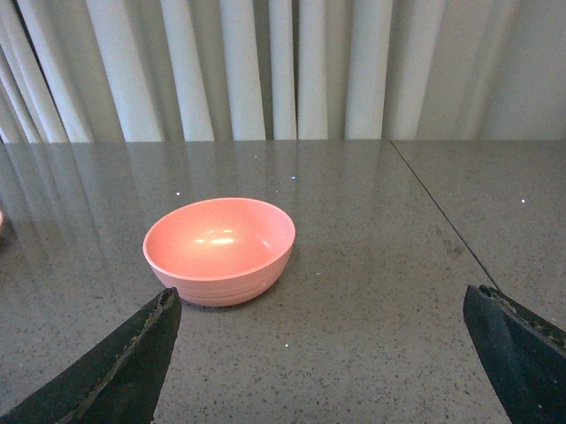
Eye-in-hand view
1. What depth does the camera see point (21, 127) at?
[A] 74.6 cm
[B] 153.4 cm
[A] 74.6 cm
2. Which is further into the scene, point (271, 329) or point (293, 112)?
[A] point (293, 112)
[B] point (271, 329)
[A] point (293, 112)
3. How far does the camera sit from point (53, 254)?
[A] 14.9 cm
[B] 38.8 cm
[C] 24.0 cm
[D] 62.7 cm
[B] 38.8 cm
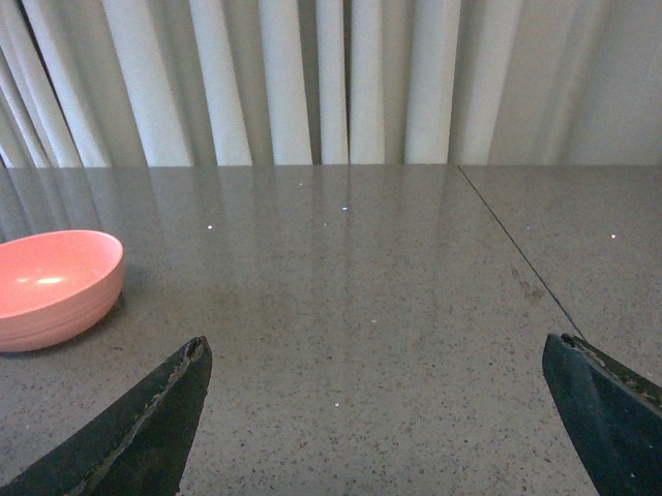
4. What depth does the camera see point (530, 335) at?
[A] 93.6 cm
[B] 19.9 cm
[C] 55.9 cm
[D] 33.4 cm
[D] 33.4 cm
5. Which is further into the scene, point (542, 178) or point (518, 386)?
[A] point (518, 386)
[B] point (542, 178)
[B] point (542, 178)
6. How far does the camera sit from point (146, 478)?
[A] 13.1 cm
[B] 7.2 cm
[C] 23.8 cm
[B] 7.2 cm
